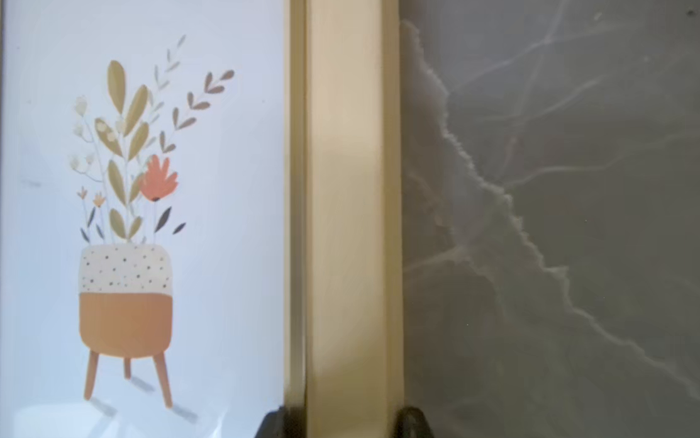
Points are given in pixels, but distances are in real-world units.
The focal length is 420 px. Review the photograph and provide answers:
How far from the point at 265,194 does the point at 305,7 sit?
0.04 m

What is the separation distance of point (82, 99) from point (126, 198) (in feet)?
0.10

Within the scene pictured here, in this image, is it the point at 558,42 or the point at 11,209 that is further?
the point at 11,209

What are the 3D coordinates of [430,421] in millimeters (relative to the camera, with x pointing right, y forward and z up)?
(18, 102, -43)

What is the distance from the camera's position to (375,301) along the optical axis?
9.1cm

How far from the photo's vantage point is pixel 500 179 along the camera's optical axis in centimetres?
9.6

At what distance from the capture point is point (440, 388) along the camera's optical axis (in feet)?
0.33

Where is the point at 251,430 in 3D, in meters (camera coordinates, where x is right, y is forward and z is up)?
(-0.025, 0.107, -0.048)

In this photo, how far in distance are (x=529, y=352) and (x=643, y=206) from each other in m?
0.04

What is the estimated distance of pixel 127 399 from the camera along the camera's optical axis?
0.11 m

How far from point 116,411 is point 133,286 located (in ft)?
0.10

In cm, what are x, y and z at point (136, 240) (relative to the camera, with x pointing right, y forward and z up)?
(-5.7, 11.1, -0.5)

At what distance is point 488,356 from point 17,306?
128 millimetres

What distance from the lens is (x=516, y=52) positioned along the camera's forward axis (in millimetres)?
94

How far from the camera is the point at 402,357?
97 millimetres

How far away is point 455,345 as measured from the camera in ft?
0.33

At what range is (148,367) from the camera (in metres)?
0.11

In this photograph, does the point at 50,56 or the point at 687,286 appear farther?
the point at 50,56

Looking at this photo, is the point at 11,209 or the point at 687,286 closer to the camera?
the point at 687,286

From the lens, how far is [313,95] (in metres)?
0.09

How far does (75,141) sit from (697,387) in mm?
157
